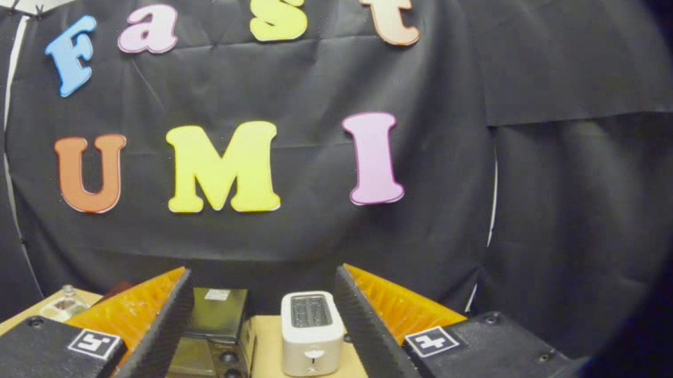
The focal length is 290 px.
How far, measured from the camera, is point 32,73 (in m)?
0.513

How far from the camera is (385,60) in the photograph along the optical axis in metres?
0.843

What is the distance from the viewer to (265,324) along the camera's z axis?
0.702 meters

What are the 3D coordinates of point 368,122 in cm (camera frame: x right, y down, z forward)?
(10.2, -22.2, 84.2)

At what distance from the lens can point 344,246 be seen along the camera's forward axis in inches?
34.04

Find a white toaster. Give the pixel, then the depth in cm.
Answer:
(310,346), 46.7 cm

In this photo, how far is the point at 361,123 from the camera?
2.756 ft

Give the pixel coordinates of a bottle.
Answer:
(67, 297)

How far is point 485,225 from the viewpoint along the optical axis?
36.61 inches

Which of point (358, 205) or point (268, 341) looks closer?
point (268, 341)

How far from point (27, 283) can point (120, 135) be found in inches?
30.00

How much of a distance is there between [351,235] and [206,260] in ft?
1.491

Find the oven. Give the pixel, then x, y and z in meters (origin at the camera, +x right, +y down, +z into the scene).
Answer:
(213, 337), at (-0.188, 0.305, 0.407)

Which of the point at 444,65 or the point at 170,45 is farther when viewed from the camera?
the point at 444,65

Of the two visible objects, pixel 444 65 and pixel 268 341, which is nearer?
pixel 268 341

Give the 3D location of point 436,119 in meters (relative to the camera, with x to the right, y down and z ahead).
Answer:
(0.338, -0.239, 0.876)

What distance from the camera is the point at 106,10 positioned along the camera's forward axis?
24.06 inches

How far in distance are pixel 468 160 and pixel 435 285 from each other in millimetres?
488

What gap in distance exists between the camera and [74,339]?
0.047m

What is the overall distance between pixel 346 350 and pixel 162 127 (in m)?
0.901
